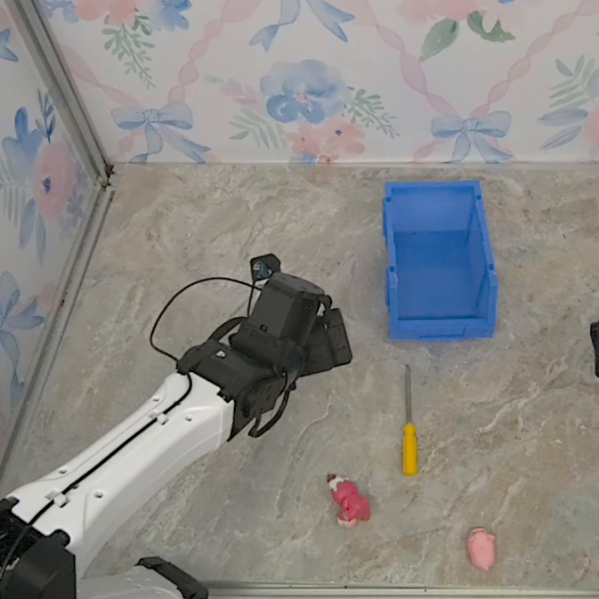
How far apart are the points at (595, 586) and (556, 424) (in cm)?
20.4
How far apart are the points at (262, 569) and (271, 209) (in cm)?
57.7
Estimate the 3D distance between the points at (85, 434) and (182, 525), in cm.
19.5
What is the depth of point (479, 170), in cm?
122.8
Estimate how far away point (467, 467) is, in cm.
88.5
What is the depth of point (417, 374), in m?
0.970
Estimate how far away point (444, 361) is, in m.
0.983
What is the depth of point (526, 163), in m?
1.257
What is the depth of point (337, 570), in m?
0.806
